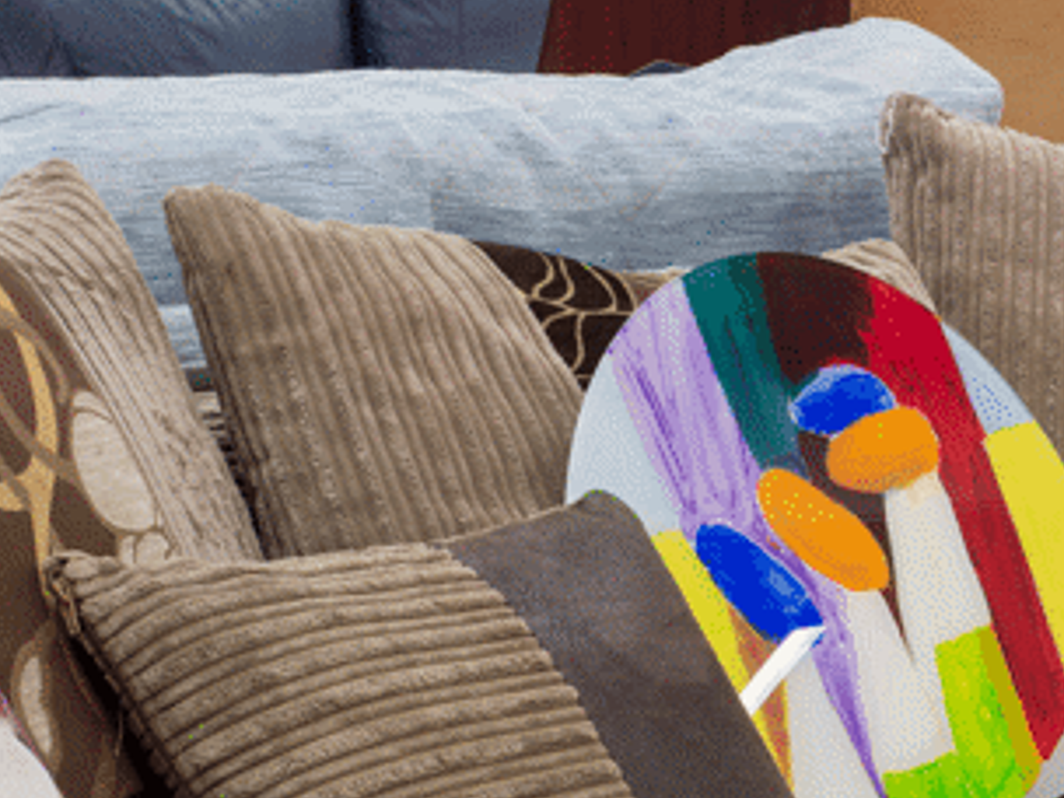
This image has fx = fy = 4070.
1. What's the z-distance of the patterned cushion at (x=400, y=365) from the camera, in metres?
The distance between the camera and the patterned cushion at (x=400, y=365) comes out to 2.97 meters.
